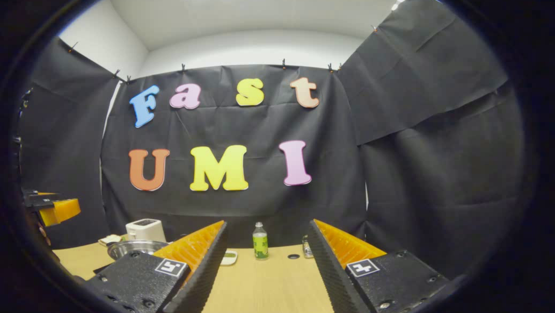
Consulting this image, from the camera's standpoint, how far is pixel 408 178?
64.8cm

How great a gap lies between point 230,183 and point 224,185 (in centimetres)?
3.9

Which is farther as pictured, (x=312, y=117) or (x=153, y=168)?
(x=312, y=117)

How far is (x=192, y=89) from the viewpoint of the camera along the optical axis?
1024mm

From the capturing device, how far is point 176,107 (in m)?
0.965

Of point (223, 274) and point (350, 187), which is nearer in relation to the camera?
point (223, 274)

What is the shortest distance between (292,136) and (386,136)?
566mm

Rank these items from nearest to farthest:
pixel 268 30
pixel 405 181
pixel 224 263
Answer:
pixel 224 263 → pixel 405 181 → pixel 268 30

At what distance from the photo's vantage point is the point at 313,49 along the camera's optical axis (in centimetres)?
210.7

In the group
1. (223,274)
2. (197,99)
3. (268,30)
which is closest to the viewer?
(223,274)

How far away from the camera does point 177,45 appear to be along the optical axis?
6.458 feet

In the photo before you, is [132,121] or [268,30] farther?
[268,30]

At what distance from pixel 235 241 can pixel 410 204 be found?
945mm

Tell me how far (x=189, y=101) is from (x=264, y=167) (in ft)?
2.355

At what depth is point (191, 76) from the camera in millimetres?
1038

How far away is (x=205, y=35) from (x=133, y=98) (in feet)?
7.380

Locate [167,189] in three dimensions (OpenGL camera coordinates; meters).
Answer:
(-0.645, -0.223, -0.852)

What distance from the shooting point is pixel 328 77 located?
4.044 ft

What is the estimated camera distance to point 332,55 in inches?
83.60

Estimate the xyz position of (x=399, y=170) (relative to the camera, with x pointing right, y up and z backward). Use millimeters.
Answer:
(621, -81, -716)

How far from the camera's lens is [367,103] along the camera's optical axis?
3.055 feet

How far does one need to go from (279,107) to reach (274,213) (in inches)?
29.67

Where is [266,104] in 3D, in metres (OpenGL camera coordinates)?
(-0.071, 0.404, -1.121)
